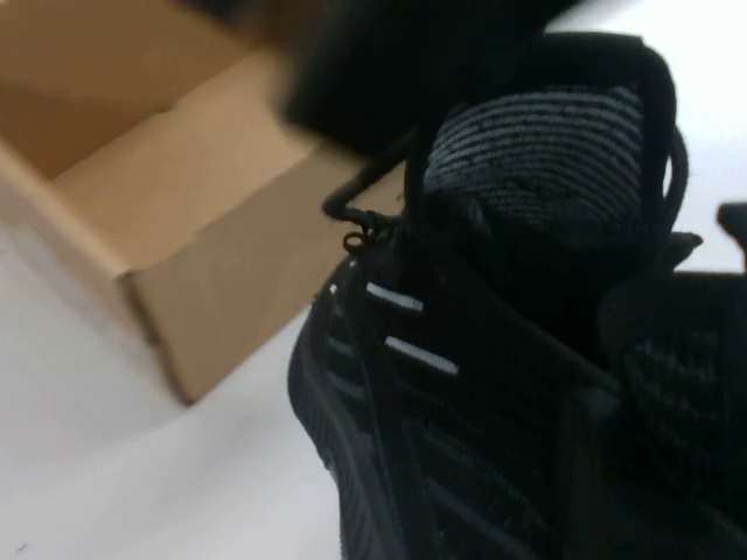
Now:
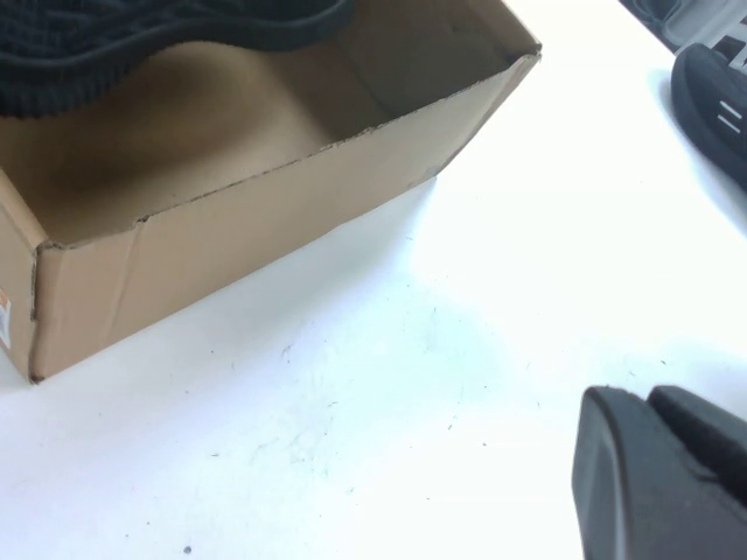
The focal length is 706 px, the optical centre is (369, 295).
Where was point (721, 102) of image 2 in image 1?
out of view
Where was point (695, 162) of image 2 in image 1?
out of view
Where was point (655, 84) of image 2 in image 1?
out of view
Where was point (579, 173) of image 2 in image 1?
[682, 64]
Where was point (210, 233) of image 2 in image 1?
[283, 230]
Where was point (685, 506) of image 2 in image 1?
on the gripper
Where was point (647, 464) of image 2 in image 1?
on the gripper
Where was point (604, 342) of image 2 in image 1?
out of view
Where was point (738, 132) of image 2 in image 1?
out of view
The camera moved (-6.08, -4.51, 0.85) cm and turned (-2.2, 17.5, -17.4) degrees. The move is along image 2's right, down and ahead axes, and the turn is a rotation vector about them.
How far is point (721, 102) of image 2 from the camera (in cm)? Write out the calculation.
Match in image 1: out of view, so can't triangulate
Estimated depth ≈ 65.9 cm
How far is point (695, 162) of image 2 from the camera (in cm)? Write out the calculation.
Match in image 1: out of view, so can't triangulate
Estimated depth ≈ 66.6 cm
